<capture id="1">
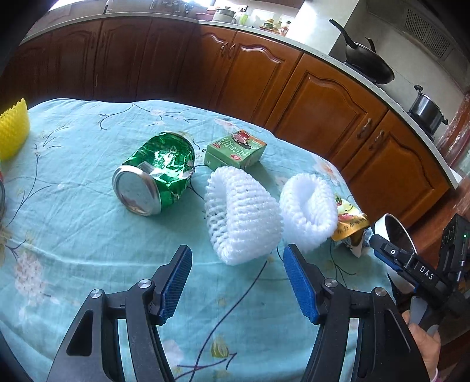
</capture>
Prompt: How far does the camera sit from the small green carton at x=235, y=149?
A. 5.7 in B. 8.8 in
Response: B.

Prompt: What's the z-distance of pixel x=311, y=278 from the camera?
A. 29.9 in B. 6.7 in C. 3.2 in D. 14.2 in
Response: C.

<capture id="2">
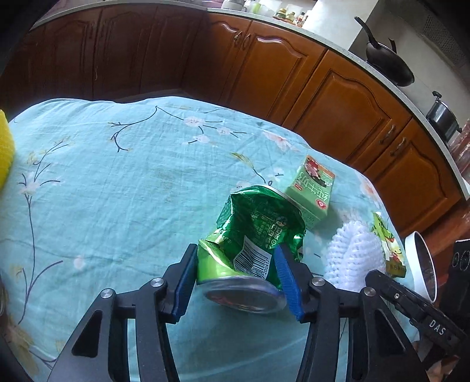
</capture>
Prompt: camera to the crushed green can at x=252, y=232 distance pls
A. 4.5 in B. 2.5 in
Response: A.

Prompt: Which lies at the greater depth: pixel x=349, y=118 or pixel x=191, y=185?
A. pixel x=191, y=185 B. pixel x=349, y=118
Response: B.

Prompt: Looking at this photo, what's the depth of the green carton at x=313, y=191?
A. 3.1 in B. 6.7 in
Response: B.

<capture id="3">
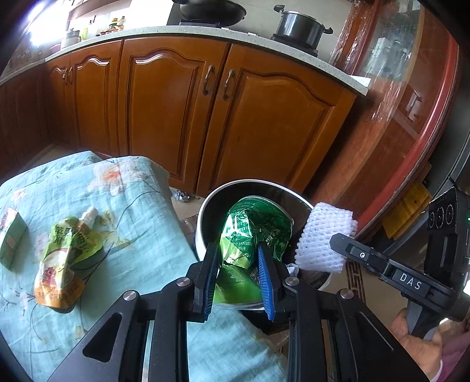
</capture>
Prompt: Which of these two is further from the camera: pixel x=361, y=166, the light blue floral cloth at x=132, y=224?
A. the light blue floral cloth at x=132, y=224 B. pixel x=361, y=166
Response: B.

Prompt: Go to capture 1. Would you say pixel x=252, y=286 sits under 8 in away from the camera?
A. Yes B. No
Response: A.

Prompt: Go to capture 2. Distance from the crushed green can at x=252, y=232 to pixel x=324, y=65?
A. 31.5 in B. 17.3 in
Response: A.

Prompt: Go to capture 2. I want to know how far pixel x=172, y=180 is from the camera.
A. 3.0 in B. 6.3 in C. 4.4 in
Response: B.

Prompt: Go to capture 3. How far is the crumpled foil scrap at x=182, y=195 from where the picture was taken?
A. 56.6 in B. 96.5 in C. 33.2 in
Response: C.

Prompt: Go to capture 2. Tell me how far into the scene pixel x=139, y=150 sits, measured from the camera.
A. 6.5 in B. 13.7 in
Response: A.

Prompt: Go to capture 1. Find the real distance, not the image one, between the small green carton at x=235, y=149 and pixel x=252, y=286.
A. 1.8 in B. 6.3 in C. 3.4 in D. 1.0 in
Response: B.

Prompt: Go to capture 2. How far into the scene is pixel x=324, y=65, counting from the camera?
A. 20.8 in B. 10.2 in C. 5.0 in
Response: A.

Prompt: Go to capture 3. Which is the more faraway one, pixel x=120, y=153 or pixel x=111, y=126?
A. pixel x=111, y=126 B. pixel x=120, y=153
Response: B.

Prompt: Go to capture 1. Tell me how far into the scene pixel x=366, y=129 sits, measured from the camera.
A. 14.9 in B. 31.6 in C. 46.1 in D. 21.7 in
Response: D.

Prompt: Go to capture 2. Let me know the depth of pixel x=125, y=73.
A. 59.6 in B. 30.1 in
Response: B.

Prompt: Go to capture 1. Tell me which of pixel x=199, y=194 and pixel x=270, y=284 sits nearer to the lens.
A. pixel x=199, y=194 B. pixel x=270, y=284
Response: B.

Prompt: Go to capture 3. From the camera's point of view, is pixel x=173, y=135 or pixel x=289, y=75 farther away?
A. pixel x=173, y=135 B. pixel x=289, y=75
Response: A.

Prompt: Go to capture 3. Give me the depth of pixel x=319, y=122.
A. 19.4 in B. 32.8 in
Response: A.

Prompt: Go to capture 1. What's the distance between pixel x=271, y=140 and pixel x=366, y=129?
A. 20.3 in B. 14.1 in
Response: A.

